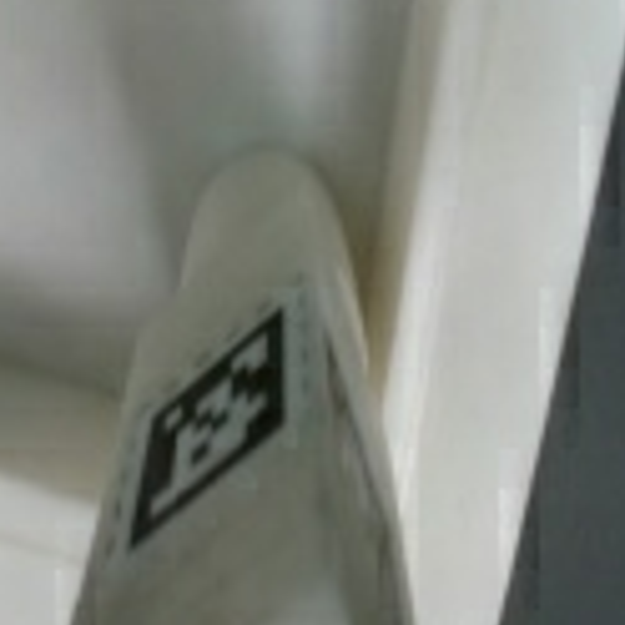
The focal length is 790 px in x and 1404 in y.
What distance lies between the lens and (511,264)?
0.13 metres

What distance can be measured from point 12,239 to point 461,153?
0.09 meters

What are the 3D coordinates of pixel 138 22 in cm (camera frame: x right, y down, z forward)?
(-3.2, -3.0, 14.5)

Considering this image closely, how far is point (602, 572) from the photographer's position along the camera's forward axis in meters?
0.18

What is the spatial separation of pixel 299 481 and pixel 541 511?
110 millimetres

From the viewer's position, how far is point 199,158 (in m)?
0.15

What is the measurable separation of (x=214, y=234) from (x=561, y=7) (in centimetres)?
6.0

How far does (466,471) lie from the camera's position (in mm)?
140

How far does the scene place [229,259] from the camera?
12.9 centimetres

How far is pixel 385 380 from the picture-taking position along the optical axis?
0.447 ft

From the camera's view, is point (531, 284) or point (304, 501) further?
point (531, 284)

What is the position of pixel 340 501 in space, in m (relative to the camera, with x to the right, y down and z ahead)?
(0.003, 0.011, 0.078)

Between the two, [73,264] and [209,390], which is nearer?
[209,390]

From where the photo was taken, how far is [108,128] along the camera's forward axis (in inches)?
5.86

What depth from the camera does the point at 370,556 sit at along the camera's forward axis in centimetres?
8.5

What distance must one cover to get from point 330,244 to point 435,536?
36 mm

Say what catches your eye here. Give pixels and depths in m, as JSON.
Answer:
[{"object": "tagged leg", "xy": [239, 561], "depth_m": 0.076}]

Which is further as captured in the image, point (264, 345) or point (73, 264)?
point (73, 264)
